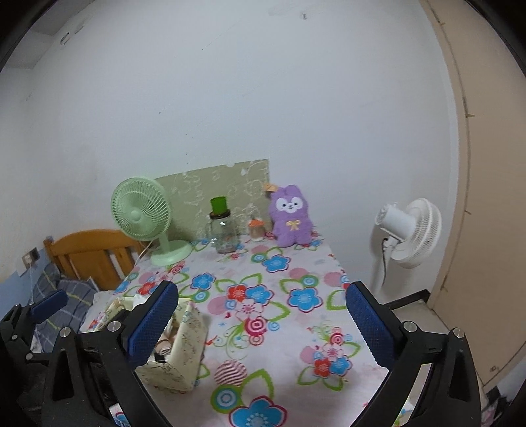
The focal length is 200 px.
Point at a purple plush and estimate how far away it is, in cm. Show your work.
Position in the image: (289, 206)
Edges: (272, 219), (307, 213)
Span in pixels = sqrt((307 - 272)**2 + (219 - 213)**2) = 36 px
Real span ~ 12.5 cm
Depth = focal length * real span / span in pixels = 200 * 12.5 / 36 = 69.4 cm
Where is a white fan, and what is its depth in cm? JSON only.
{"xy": [415, 229], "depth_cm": 60.8}
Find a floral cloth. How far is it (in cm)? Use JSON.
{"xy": [287, 358], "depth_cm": 30.3}
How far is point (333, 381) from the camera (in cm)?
24.0
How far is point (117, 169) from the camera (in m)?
0.695
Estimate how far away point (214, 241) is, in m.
0.685
